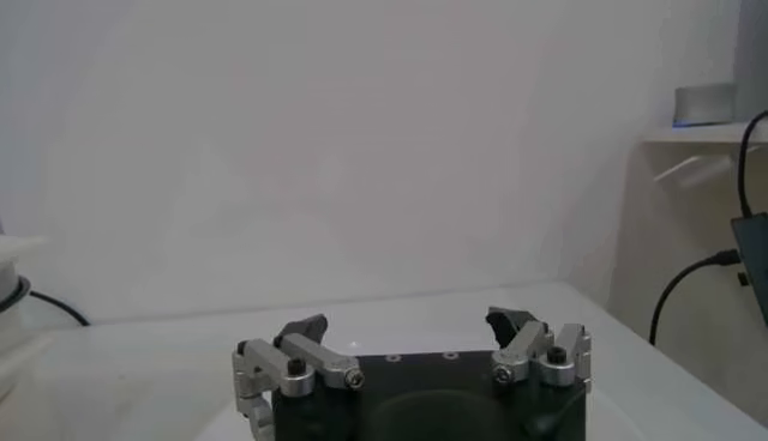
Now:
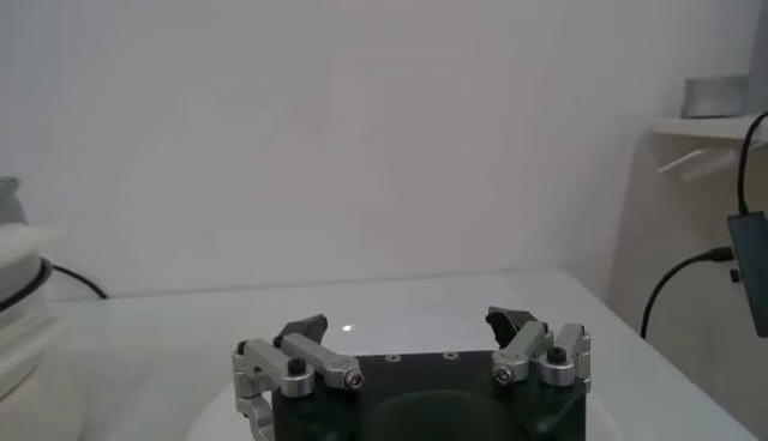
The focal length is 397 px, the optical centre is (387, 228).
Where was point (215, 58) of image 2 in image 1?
[208, 73]
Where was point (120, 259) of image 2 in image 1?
[105, 282]
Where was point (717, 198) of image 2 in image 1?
[713, 204]
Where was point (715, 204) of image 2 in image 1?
[712, 210]
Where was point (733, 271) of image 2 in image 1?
[741, 274]
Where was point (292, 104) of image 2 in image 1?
[286, 119]
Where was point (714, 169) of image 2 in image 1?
[709, 175]
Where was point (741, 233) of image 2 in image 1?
[745, 234]
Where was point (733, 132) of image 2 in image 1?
[728, 136]
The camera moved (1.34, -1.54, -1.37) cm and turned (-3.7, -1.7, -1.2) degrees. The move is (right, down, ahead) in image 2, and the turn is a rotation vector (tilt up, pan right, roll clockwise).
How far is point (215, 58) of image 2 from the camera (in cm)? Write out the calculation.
Match in image 1: (208, 73)
Lens distortion: small
Without the rotation = (208, 73) rotated by (3.7, 1.7, 1.2) degrees = (221, 41)
Disparity in y = 41 - 58 = -17 px
Pixels from centre = 41 - 228 = -187 px
Depth = (focal length × move down - pixels from centre × move ahead) / disparity = (397 × (-1.54) - (-187) × (-1.37)) / (-17) = (-611.38 - 256.19) / (-17) = -867.57 / (-17) = 51.0 cm
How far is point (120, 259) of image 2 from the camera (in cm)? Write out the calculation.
Match in image 1: (105, 282)
Lens distortion: small
Without the rotation = (105, 282) rotated by (3.7, 1.7, 1.2) degrees = (123, 250)
Disparity in y = 250 - 259 = -9 px, too small to triangulate
Depth ≈ 60.3 cm
